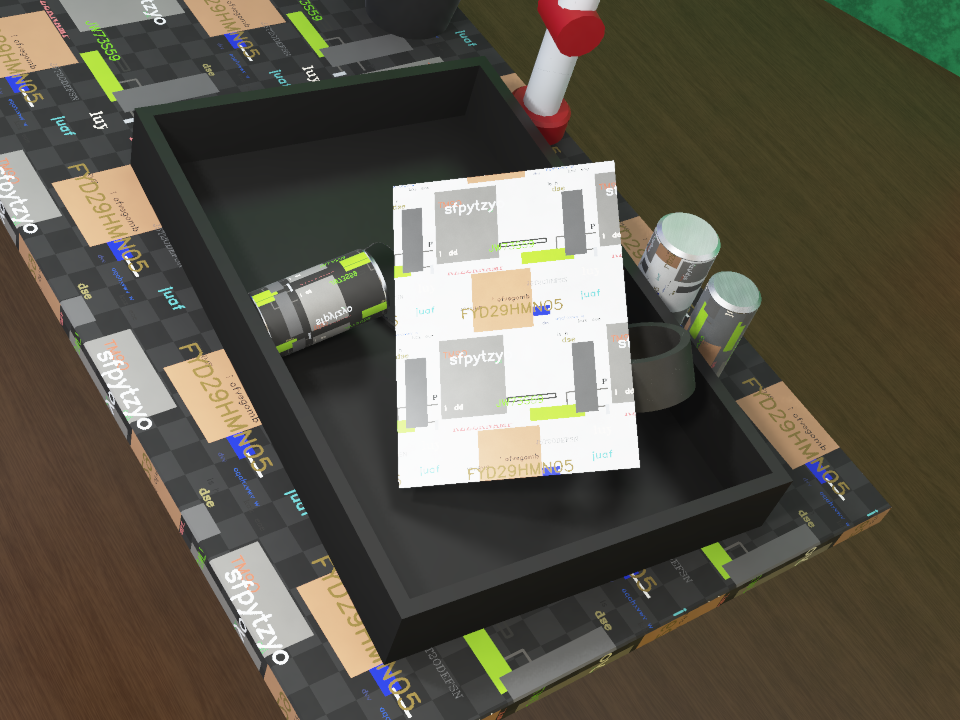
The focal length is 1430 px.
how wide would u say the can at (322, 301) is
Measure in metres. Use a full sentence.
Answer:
From the image, the width of the can at (322, 301) is estimated at 0.06 m.
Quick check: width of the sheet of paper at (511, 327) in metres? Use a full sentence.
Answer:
The sheet of paper at (511, 327) has a width of 0.21 m.
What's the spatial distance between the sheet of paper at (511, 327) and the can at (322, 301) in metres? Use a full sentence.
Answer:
The can at (322, 301) lies at a distance from the sheet of paper at (511, 327) of about 0.17 m.
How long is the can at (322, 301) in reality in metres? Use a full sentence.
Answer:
The real-world length of the can at (322, 301) comes to approximately 0.12 m.
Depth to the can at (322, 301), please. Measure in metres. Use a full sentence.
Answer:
The distance between the lens and the can at (322, 301) is 1.29 m.
